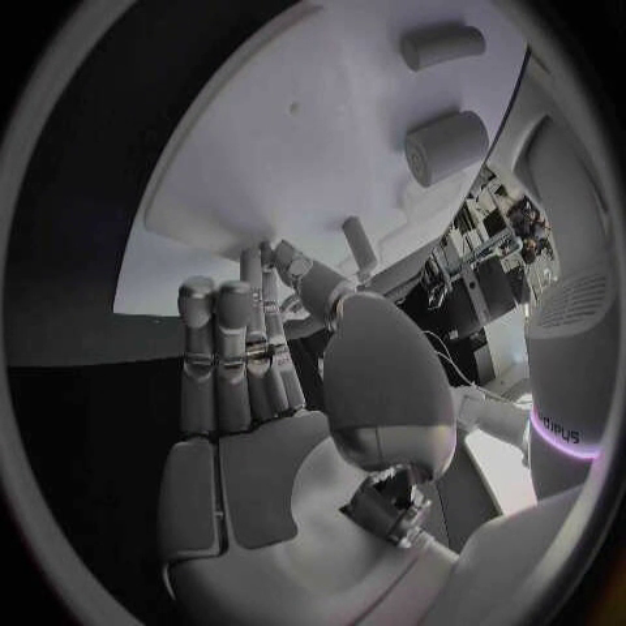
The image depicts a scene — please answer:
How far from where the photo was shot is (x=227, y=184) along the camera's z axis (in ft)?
0.243

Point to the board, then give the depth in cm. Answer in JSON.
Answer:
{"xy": [301, 118], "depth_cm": 6.2}

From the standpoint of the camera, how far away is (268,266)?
0.408ft

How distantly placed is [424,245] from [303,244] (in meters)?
0.347

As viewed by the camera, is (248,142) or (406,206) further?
(406,206)

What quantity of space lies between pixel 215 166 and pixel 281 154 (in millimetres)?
32

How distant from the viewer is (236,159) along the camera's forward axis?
0.216ft

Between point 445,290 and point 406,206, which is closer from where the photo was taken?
point 406,206

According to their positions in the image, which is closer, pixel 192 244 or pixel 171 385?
pixel 192 244

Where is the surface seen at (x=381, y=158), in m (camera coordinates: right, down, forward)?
(0.053, -0.090, 0.102)

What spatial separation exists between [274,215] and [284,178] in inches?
0.98

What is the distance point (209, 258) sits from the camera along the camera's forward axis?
0.127 metres

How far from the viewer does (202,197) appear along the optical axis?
0.236 feet

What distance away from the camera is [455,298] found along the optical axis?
3.109 feet

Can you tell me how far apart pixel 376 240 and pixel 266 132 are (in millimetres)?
201

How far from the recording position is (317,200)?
0.114m

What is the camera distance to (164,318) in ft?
0.599

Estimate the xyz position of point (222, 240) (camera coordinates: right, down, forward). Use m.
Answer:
(-0.056, -0.038, 0.103)
